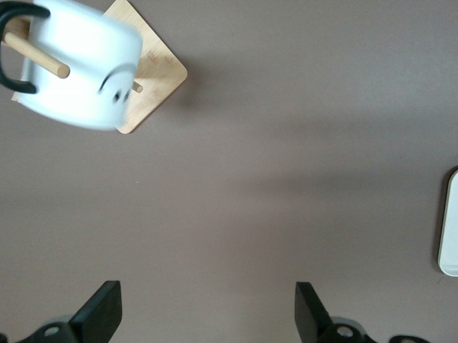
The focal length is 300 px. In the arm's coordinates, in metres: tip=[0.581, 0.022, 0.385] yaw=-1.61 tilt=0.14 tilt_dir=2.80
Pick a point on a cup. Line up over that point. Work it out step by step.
Cup: pixel (100, 49)
Where the gripper would land: (230, 173)
Error right in the image ≈ -0.093 m
Error up in the image ≈ 0.153 m
Image right, in the arm's axes = (cos(yaw), sin(yaw)) = (cos(-1.61), sin(-1.61)) = (-0.039, -0.999)
Image up, in the arm's axes = (-sin(yaw), cos(yaw)) = (0.999, -0.039)
Move = error right × image right + error up × image up = -0.093 × (-0.039, -0.999) + 0.153 × (0.999, -0.039) = (0.156, 0.087) m
New position = tip + move = (0.581, 0.022) + (0.156, 0.087) = (0.737, 0.109) m
Length of the move = √(0.156² + 0.087²) = 0.179 m
Lined up already (within 0.02 m)? 0.179 ≥ 0.02, so no
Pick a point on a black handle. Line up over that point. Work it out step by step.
Black handle: pixel (0, 13)
Where the gripper would land: (230, 173)
Error right in the image ≈ -0.144 m
Error up in the image ≈ 0.169 m
Image right, in the arm's axes = (cos(yaw), sin(yaw)) = (cos(-1.61), sin(-1.61)) = (-0.039, -0.999)
Image up, in the arm's axes = (-sin(yaw), cos(yaw)) = (0.999, -0.039)
Move = error right × image right + error up × image up = -0.144 × (-0.039, -0.999) + 0.169 × (0.999, -0.039) = (0.174, 0.137) m
New position = tip + move = (0.581, 0.022) + (0.174, 0.137) = (0.755, 0.159) m
Length of the move = √(0.174² + 0.137²) = 0.221 m
Lined up already (within 0.02 m)? 0.221 ≥ 0.02, so no
